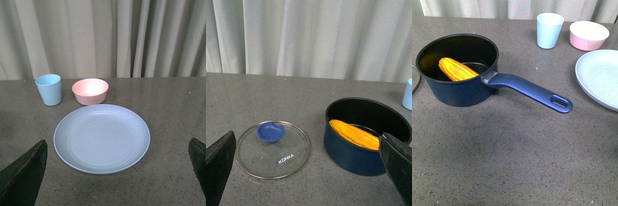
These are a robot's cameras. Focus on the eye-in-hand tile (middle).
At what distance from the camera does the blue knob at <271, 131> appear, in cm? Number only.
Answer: 39.2
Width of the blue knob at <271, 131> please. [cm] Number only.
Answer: 5.8
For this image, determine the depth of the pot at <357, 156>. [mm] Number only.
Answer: 325
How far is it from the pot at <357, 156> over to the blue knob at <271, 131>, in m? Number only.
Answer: 0.180
